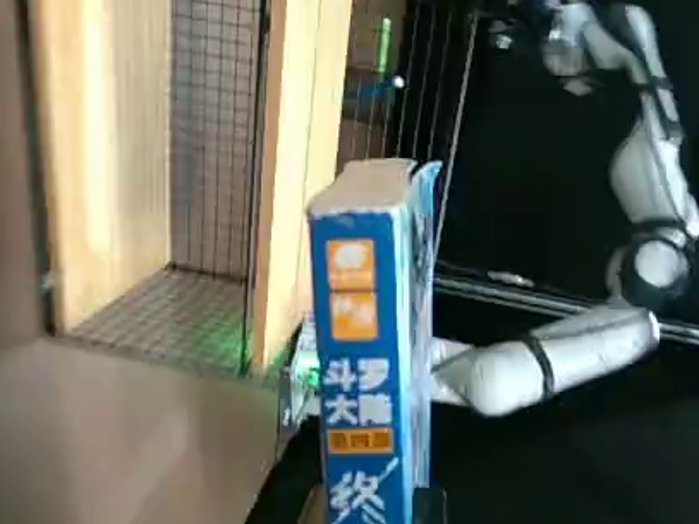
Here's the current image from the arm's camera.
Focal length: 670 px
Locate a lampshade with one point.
No lampshade in view, so I can't say.
Check whether the camera can see a book. True or false?
true
